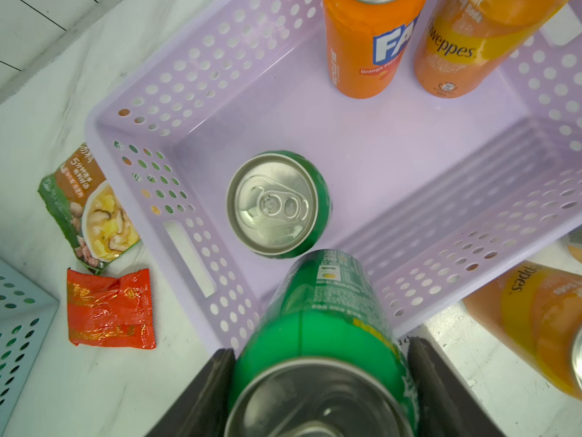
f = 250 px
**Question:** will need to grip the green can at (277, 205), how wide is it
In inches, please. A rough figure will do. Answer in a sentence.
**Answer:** A gripper closing on the green can at (277, 205) needs an opening of about 2 inches.

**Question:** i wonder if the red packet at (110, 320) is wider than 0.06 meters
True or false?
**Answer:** true

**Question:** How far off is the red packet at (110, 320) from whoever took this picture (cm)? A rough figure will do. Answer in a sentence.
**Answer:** The red packet at (110, 320) appears at a camera distance of 27 centimeters.

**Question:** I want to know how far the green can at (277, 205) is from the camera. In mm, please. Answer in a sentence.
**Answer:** The green can at (277, 205) sits 139 millimeters from the camera.

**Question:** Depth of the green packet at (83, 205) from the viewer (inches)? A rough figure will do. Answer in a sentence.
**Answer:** In this image, the depth of the green packet at (83, 205) is roughly 10 inches.

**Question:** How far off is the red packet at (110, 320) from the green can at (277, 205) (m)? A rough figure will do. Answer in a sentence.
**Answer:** The red packet at (110, 320) lies at a distance from the green can at (277, 205) of about 0.26 meters.

